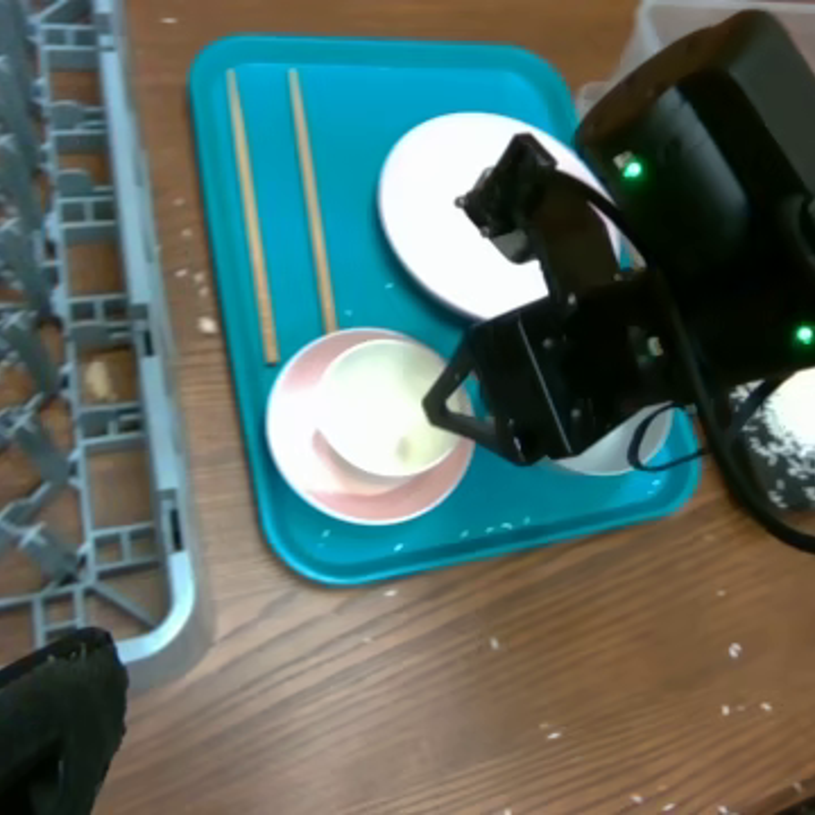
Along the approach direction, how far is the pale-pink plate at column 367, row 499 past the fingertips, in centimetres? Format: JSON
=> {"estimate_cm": 27.7}
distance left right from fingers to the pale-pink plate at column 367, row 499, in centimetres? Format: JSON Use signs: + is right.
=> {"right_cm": -6.1}
